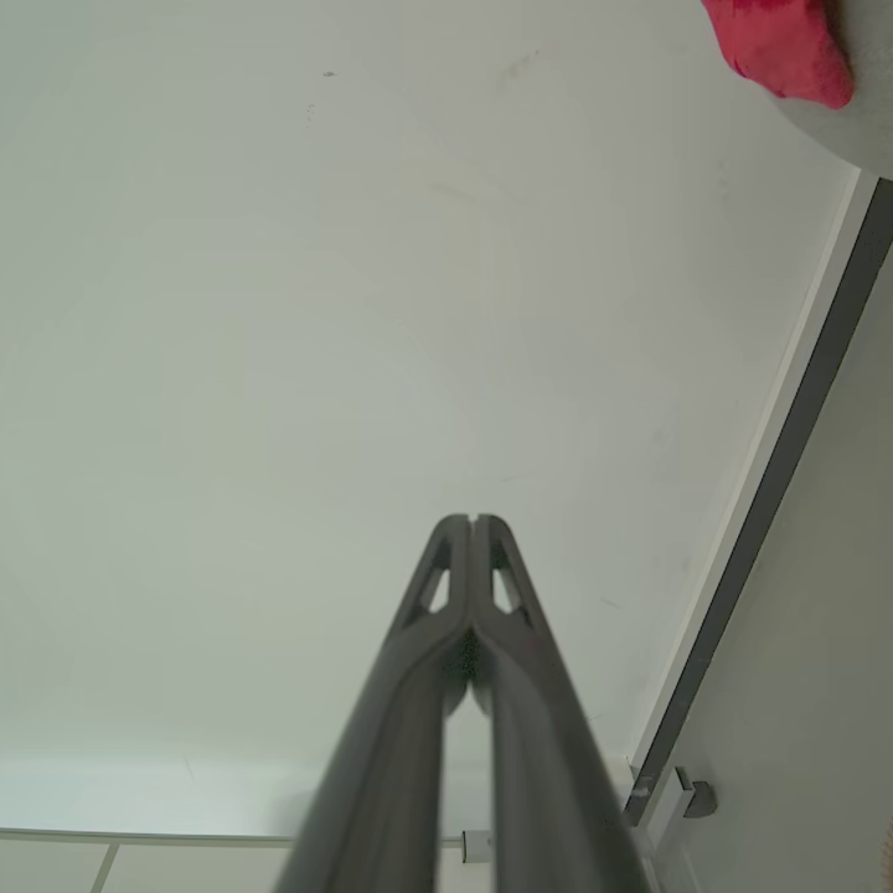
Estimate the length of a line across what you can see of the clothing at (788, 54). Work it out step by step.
Real size: about 5.5 cm
Endpoints: (723, 54), (846, 54)
Size in the image = 846 - 723 = 123 px
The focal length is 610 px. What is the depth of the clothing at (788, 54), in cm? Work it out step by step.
Depth = focal length * real size / size in the image = 610 * 5.5 / 123 = 27.3 cm
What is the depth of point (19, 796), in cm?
102.8
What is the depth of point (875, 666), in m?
0.640
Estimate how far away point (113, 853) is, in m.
0.831
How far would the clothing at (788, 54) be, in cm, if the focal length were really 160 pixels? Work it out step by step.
Depth = focal length * real size / size in the image = 160 * 5.5 / 123 = 7.2 cm
